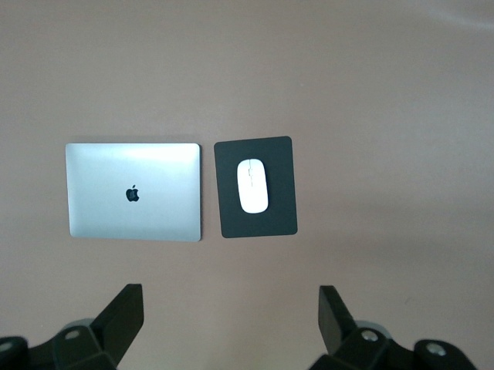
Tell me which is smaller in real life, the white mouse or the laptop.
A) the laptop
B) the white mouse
B
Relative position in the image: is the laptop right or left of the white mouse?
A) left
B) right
A
